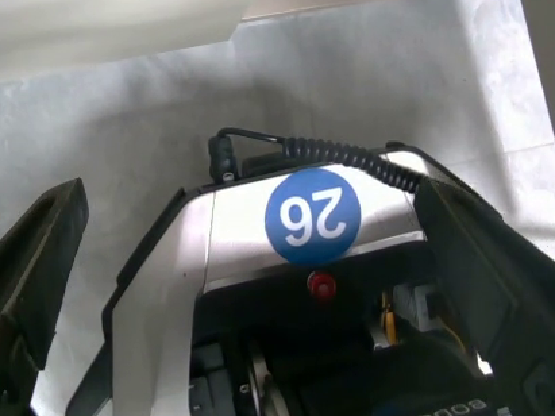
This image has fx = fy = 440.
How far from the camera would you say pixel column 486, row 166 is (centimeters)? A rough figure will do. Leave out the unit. 76
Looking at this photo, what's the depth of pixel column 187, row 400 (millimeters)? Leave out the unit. 438
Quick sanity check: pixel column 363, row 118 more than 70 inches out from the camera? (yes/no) No
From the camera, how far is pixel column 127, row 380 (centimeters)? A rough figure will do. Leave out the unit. 43
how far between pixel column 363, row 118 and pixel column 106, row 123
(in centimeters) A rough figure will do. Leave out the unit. 39
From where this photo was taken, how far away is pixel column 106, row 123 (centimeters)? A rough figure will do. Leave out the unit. 60
